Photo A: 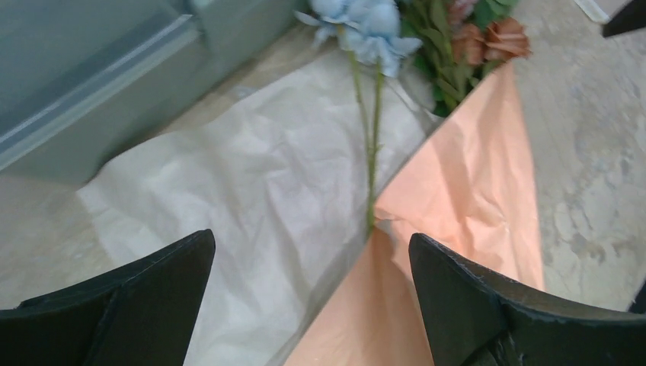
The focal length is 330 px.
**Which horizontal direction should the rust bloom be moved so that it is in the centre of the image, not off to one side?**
Left

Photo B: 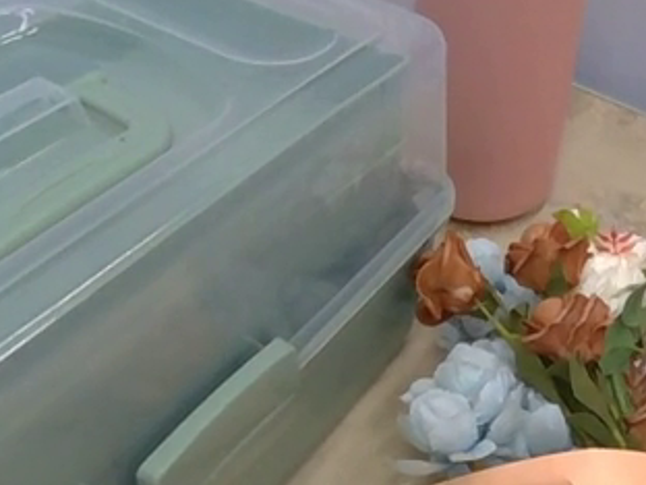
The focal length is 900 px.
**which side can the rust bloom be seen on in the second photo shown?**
Right

